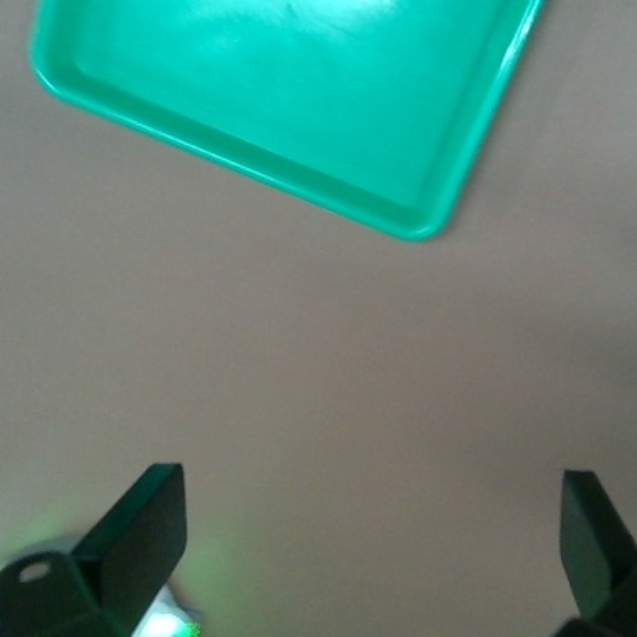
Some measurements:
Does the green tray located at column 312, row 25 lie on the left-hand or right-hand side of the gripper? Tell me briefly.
Left, I think.
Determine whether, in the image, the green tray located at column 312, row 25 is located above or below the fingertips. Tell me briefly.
In the image, the green tray located at column 312, row 25 is above the fingertips.
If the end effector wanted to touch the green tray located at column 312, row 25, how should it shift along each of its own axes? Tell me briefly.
Go 6.7 cm left, 21.3 cm up and 33.4 cm forward.
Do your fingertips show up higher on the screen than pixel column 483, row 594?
Yes.
